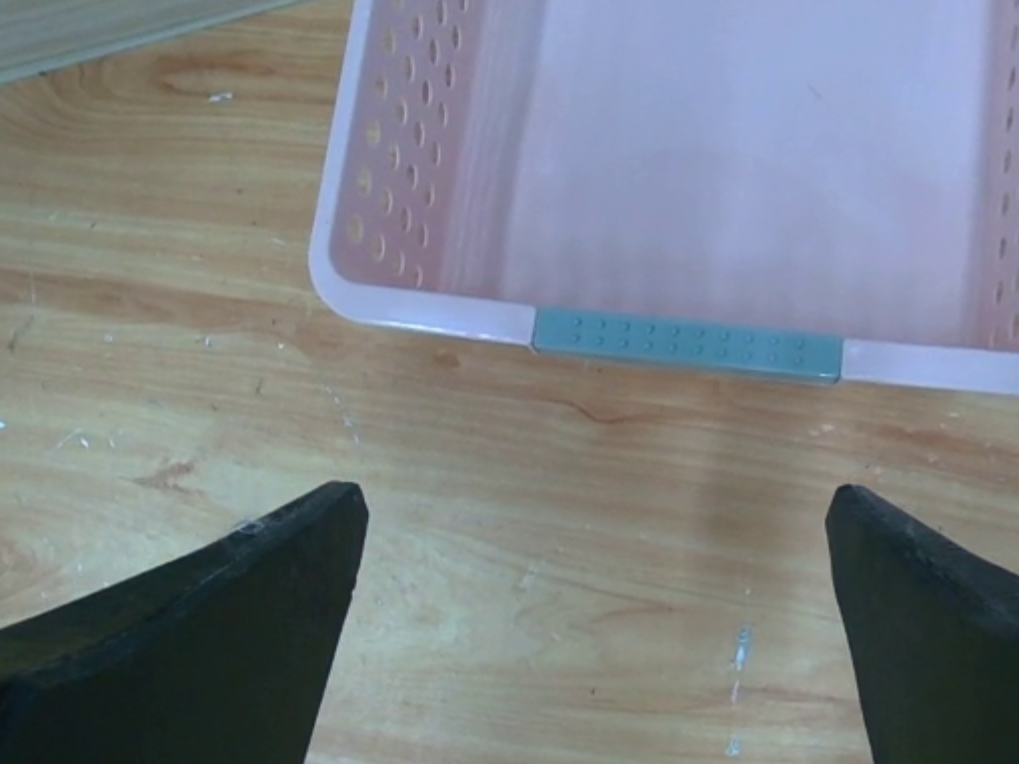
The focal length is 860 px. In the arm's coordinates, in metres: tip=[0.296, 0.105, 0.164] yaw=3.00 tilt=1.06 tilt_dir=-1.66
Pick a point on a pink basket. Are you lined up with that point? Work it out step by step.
Pink basket: at (727, 139)
Spot straight below the gripper: (650, 533)
Offset right in the picture ~ 0.028 m
Offset up in the picture ~ 0.141 m
Picture right, in the arm's axes = (cos(yaw), sin(yaw)) = (cos(3.00), sin(3.00)) = (-0.990, 0.141)
Picture up, in the arm's axes = (-sin(yaw), cos(yaw)) = (-0.141, -0.990)
Move = offset right * picture right + offset up * picture up = 0.028 * (-0.990, 0.141) + 0.141 * (-0.141, -0.990) = (-0.048, -0.136) m
Target = tip + move = (0.296, 0.105) + (-0.048, -0.136) = (0.248, -0.031) m
Length of the move = sqrt((-0.048)**2 + (-0.136)**2) = 0.144 m
Lined up (within 0.02 m)? 0.144 >= 0.02, so no
